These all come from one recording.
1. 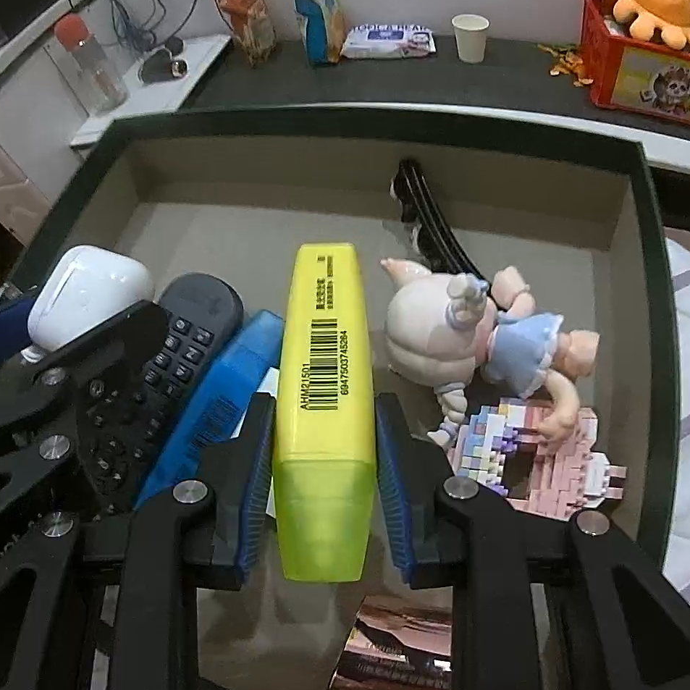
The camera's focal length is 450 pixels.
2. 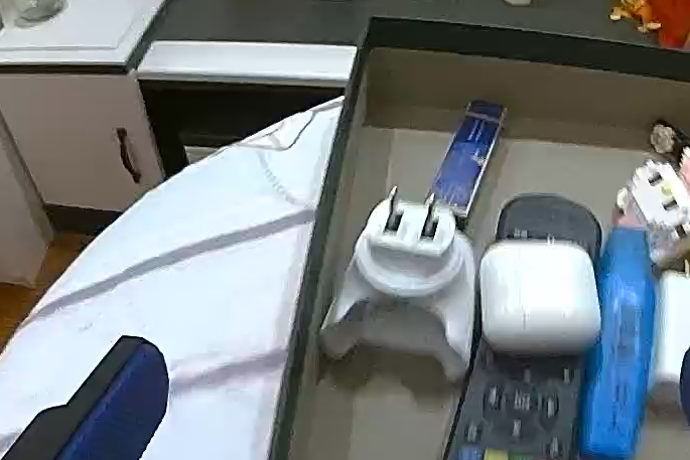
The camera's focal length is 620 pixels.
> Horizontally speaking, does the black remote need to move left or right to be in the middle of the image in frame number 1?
Right
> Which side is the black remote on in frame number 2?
Right
